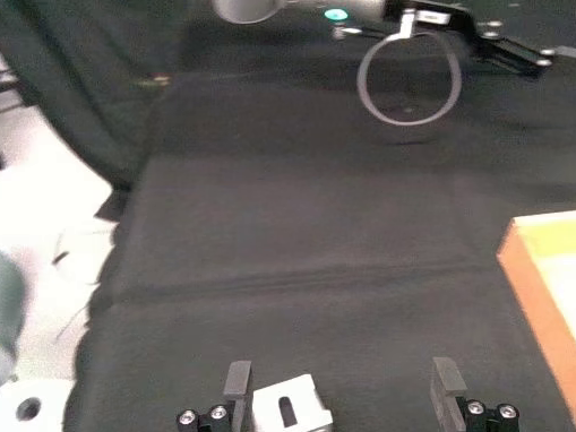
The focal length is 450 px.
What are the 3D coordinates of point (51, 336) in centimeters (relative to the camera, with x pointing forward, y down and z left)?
(101.1, 26.9, 52.6)

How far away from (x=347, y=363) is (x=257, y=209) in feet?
0.45

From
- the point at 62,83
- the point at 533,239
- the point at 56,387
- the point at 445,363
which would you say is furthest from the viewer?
the point at 62,83

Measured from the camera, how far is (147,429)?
24.2 centimetres

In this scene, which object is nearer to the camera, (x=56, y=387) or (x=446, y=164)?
(x=446, y=164)

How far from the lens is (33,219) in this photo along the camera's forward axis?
1253mm

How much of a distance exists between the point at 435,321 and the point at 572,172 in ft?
0.64

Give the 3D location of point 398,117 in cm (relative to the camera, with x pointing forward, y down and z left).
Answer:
(41.3, -9.3, -10.4)

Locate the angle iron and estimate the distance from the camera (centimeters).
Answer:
[284,422], 22.1 centimeters

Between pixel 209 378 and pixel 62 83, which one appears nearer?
pixel 209 378

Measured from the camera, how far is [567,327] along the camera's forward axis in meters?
0.23

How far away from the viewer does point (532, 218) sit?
10.83 inches

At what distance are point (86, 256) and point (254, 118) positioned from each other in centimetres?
90.0

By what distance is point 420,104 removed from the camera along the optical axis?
0.42 metres

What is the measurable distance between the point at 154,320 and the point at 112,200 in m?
1.09

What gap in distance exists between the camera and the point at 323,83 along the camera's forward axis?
1.499 feet

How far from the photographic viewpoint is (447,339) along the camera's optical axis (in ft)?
0.87

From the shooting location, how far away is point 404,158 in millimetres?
377
